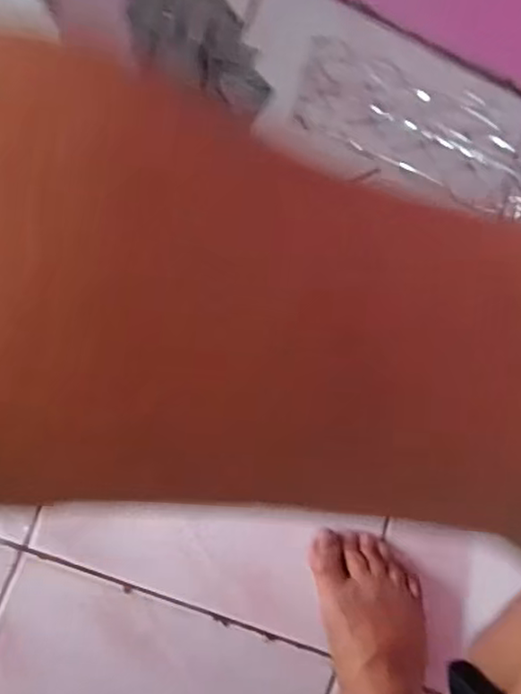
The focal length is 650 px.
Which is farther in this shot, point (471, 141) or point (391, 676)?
point (471, 141)

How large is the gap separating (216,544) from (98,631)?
12.2 cm

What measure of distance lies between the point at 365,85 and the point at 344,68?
0.026 meters

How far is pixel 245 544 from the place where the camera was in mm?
591

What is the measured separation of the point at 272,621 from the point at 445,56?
1.880 ft

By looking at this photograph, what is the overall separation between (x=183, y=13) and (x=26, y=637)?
21.96 inches

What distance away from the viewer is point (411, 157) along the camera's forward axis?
622 millimetres

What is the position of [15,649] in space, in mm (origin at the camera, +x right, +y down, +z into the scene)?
(-207, 256, 554)

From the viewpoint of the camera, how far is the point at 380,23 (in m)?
0.629

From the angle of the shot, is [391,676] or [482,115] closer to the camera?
[391,676]

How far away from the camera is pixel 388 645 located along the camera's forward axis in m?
0.549

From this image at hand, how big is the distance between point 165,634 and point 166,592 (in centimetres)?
3.6

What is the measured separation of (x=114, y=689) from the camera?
1.851 feet

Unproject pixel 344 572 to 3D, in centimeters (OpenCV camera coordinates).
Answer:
(7.5, 20.2, 58.1)

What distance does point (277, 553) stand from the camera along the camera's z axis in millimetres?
595

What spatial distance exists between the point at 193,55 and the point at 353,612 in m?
0.503

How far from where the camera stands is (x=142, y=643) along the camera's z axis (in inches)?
22.43

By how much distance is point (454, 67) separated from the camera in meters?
0.651

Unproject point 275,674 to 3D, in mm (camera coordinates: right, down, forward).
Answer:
(13, 295, 588)

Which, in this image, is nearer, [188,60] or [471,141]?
[188,60]

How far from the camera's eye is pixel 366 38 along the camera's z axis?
63.0 cm
